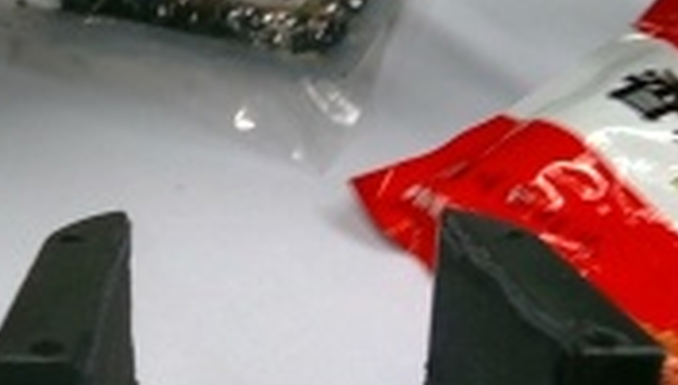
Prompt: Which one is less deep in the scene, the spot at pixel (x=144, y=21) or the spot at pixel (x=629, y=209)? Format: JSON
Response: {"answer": "spot at pixel (x=629, y=209)"}

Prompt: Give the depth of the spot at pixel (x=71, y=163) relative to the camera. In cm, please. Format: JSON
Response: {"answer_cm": 29.9}

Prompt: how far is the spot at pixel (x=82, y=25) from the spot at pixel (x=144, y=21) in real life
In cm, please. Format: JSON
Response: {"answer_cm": 2.8}

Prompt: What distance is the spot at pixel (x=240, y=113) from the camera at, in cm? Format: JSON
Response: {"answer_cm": 32.2}

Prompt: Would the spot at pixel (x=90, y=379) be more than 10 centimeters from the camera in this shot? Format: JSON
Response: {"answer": false}

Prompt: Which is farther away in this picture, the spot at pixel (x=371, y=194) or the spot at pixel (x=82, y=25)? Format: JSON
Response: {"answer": "spot at pixel (x=82, y=25)"}

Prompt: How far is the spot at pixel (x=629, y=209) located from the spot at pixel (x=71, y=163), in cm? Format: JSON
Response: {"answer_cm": 18.8}

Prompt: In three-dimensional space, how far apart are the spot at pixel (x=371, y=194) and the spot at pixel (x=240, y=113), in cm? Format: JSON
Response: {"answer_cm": 6.7}

